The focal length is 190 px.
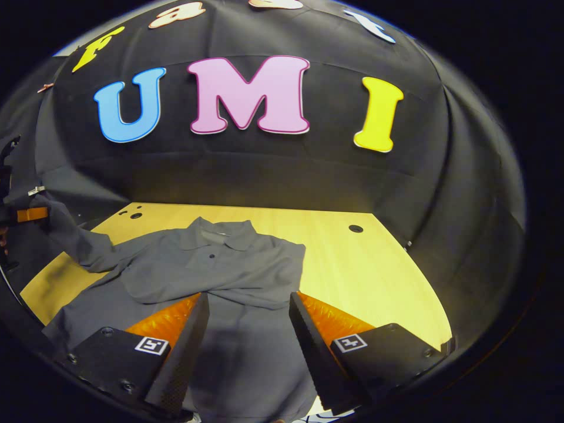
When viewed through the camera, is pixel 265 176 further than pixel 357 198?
No

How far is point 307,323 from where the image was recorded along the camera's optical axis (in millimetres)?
96

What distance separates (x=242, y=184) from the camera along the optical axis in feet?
2.182

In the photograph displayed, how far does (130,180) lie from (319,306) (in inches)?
33.01

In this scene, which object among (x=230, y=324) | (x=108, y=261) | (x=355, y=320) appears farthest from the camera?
(x=108, y=261)

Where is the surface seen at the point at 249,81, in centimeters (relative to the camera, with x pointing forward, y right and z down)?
(41.9, -6.7, -42.5)

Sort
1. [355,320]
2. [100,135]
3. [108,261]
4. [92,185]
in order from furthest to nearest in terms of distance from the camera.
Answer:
[92,185]
[100,135]
[108,261]
[355,320]

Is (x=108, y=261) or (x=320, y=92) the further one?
(x=320, y=92)

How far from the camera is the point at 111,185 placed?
585 mm

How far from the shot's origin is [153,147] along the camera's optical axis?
517mm

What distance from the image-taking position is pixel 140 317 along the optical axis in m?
0.222

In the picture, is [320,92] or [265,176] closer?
[320,92]

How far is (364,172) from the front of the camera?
2.104ft

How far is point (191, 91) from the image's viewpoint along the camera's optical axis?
1.365 ft

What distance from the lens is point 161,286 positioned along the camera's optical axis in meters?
0.286

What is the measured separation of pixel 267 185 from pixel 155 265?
47.5 centimetres

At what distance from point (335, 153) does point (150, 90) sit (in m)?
0.664

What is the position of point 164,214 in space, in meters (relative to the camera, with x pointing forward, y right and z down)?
(0.632, -0.455, 0.012)

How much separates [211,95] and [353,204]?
68.4cm

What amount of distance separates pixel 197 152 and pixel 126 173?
0.349 m

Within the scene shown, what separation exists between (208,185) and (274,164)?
258 millimetres

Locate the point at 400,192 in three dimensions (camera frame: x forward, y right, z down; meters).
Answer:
(0.687, 0.510, -0.093)

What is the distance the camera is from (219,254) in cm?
45.2
